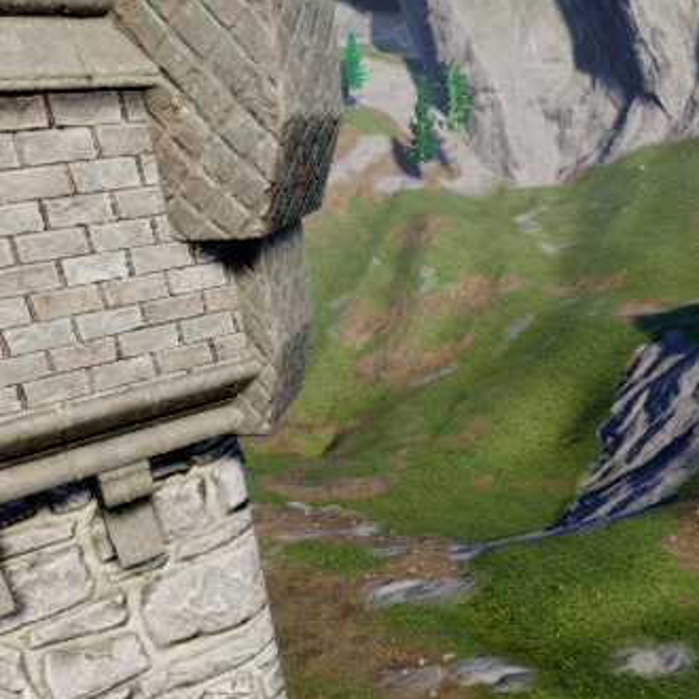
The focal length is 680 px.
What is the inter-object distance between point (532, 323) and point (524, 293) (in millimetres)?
5379

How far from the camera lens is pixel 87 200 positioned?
3961mm

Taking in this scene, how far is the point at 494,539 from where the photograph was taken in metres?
32.9

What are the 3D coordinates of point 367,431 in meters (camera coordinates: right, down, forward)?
(1.53, 6.67, 53.51)

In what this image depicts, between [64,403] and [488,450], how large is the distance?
4274 centimetres

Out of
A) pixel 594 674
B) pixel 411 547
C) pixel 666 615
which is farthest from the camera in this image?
pixel 411 547

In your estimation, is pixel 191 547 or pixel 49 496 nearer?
pixel 49 496

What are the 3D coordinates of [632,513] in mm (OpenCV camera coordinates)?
(13349, 7720, 30108)

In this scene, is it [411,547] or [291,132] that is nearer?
[291,132]

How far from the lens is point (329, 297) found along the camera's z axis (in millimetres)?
71143

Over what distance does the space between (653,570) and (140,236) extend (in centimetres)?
2544

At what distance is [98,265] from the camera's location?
4.04 meters

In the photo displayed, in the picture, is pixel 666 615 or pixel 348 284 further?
pixel 348 284

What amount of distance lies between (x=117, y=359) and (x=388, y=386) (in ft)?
182

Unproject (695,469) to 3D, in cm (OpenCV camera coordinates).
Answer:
(1712, 589, 3164)

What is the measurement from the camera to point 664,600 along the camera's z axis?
74.7ft

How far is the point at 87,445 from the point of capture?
4.31 m

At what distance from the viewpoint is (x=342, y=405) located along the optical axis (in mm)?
59918

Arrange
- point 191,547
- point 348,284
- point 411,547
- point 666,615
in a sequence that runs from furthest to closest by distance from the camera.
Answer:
point 348,284
point 411,547
point 666,615
point 191,547

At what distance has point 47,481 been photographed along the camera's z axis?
4145mm

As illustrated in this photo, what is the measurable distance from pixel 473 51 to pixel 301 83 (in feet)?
293

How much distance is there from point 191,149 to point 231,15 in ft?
2.23

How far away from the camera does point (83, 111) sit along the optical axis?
3886 mm
